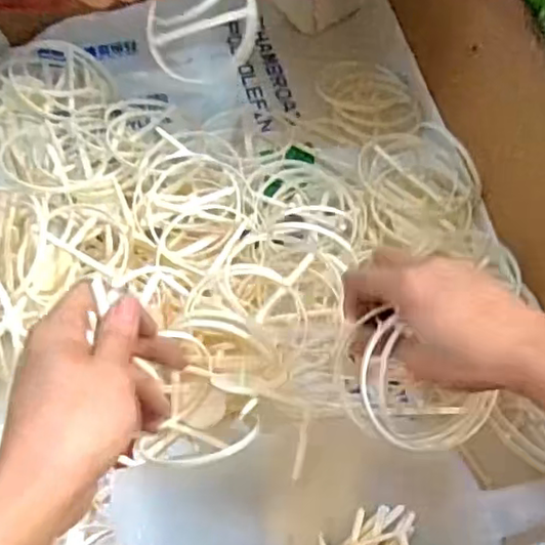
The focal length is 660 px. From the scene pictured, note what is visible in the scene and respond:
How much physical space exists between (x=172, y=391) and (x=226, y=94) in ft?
1.06

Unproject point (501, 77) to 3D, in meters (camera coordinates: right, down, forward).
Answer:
(0.181, -0.153, 0.525)

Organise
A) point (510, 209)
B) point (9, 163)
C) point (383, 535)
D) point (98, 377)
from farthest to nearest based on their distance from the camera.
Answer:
point (9, 163), point (510, 209), point (383, 535), point (98, 377)

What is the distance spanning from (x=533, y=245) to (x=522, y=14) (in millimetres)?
174

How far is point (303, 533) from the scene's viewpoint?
48.0cm

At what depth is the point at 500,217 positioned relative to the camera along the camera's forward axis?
0.56 meters

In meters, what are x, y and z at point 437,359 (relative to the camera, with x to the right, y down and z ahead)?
(0.092, 0.048, 0.359)

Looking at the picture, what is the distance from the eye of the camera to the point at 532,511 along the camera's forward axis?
0.43m

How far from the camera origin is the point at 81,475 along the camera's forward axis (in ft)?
0.89

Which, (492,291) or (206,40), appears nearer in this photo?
(492,291)

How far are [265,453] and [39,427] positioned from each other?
0.808ft

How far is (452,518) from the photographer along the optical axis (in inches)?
17.87

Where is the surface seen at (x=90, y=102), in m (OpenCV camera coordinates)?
(-0.176, -0.164, 0.662)

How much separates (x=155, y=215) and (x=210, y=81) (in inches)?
7.70

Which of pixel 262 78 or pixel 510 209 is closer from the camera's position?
pixel 510 209

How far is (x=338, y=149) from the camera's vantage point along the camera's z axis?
0.65m

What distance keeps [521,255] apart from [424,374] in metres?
0.22

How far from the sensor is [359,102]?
665 millimetres

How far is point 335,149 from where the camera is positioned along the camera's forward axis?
651 millimetres

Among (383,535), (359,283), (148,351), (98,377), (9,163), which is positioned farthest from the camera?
(9,163)

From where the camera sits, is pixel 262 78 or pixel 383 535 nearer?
pixel 383 535

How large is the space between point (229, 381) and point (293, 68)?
375mm

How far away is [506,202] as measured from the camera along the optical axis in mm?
547
